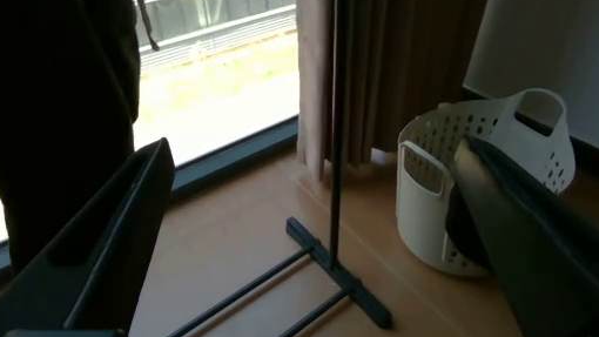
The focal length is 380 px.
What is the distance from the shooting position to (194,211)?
4.134 ft

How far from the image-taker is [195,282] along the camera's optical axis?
106.0cm

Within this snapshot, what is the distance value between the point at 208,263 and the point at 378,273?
18.93 inches

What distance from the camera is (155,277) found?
1.074 meters

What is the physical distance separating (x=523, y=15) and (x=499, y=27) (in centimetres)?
9.2

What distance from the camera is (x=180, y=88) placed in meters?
1.204

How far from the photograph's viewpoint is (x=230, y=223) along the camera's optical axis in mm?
1217

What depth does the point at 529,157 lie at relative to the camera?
1.054 m

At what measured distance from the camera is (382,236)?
45.67 inches

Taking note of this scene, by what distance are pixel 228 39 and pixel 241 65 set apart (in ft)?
0.338

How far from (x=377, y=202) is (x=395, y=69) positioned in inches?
16.81

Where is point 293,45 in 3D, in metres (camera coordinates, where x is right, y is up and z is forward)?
(-0.027, 0.439, 1.369)

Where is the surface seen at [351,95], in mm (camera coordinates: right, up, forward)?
(157, 224, 1190)

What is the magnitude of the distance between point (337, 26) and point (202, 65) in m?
0.674

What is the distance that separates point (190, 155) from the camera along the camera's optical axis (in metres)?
1.347

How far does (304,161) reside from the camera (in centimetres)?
134.5

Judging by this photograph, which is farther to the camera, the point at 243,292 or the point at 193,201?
the point at 193,201

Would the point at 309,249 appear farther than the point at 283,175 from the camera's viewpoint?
No

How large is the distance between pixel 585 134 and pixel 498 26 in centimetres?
48.1

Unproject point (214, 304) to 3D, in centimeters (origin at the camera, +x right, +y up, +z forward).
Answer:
(-22.6, -35.8, 100.8)

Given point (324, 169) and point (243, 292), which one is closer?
point (243, 292)
